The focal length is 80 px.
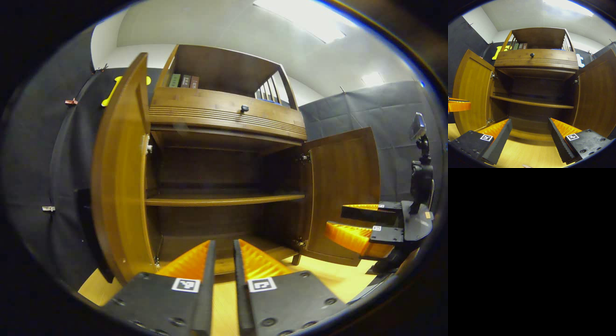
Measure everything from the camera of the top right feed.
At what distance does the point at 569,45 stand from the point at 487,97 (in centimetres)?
92.5

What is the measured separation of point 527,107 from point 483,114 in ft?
1.76

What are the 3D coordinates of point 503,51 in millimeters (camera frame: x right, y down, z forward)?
(-240, -314, 547)

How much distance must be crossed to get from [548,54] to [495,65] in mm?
404

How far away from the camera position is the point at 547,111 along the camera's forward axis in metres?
0.80

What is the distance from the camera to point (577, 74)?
1.307 feet

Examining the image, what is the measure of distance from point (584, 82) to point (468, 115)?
2.180ft

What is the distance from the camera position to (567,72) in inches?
17.15

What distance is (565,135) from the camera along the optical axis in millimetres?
70

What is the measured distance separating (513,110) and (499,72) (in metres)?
0.55

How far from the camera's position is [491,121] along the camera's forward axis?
0.50m

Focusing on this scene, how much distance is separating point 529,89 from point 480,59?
646 millimetres

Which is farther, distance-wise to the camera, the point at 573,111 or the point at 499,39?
the point at 499,39

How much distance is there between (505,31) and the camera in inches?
60.90

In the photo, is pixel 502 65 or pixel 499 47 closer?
pixel 502 65

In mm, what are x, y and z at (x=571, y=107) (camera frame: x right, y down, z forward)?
(240, 161, 387)

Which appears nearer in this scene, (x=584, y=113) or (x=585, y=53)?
(x=584, y=113)

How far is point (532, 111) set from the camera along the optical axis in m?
0.83

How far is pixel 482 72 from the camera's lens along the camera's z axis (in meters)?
0.39

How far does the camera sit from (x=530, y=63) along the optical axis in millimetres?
470

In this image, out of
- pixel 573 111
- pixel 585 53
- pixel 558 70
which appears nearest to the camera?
pixel 573 111

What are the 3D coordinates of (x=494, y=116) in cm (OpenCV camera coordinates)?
(-33.9, 33.1, 55.4)

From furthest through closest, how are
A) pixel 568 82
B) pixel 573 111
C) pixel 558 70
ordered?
pixel 568 82 → pixel 558 70 → pixel 573 111
